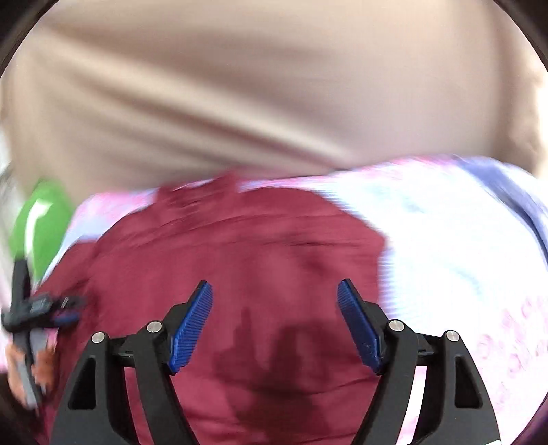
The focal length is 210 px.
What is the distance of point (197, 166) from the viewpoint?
0.363m

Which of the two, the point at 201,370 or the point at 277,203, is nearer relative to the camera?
the point at 201,370

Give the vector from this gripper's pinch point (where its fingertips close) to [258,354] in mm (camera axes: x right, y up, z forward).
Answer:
(-14, -63, 30)

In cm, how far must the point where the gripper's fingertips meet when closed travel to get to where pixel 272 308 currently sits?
5.8

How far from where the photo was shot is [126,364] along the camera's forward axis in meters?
0.060

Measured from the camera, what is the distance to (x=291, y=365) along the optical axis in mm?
147

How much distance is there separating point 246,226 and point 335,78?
232mm

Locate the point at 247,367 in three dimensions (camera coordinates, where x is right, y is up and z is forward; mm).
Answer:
(-22, -110, 154)

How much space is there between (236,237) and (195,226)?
8.1 centimetres

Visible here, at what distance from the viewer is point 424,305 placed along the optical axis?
0.582 feet

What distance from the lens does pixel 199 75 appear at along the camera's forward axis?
229mm

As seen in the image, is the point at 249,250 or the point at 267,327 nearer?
the point at 267,327

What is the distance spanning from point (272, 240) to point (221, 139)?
19.9 centimetres

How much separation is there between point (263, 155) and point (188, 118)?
13.9cm

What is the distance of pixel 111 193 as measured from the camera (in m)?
0.415

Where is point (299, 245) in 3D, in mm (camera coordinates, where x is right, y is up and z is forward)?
(25, -11, 216)

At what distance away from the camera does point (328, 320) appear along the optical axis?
160 millimetres

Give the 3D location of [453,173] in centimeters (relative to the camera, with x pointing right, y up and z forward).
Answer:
(29.6, 10.0, 25.1)

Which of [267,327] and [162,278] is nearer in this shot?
[267,327]

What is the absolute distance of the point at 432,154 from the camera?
288mm

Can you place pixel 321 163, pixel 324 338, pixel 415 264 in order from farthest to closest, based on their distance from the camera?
pixel 321 163
pixel 415 264
pixel 324 338

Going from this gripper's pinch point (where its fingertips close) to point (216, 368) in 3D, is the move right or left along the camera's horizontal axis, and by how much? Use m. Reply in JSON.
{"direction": "left", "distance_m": 0.051}

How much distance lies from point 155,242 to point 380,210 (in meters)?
0.332

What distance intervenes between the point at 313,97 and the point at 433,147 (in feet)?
0.750

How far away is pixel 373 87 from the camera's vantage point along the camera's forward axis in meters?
0.224

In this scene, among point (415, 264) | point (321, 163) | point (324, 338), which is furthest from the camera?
point (321, 163)

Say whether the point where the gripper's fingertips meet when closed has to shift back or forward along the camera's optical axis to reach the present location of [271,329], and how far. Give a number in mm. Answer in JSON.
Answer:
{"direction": "forward", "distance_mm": 40}
